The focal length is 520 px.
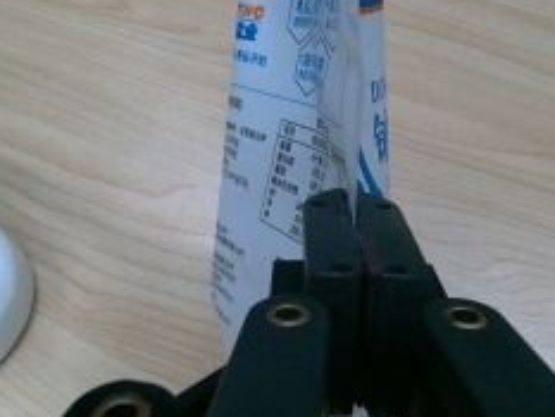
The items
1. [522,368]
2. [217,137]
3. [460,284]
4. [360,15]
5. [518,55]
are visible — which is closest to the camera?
[522,368]

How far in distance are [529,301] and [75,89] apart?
25.4 centimetres

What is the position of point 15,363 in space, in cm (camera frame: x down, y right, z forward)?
(6.4, -10.7, 21.7)

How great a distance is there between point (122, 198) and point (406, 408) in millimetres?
200

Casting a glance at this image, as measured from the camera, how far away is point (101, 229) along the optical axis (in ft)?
0.806

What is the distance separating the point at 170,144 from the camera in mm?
268

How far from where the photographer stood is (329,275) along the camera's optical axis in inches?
3.13

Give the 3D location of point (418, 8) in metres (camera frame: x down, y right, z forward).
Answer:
(-0.122, 0.086, 0.313)

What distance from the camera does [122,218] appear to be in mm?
248

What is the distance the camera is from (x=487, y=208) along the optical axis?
24.5cm

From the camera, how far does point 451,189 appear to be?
0.823 feet

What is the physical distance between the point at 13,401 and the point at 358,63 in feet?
0.622

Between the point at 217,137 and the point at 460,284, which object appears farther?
the point at 217,137

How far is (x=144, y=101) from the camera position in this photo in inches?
11.11

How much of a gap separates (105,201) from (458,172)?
174 millimetres

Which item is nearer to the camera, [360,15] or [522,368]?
[522,368]

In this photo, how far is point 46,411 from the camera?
0.207 metres

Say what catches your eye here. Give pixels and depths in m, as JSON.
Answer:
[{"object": "pouch", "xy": [296, 110], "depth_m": 0.132}]
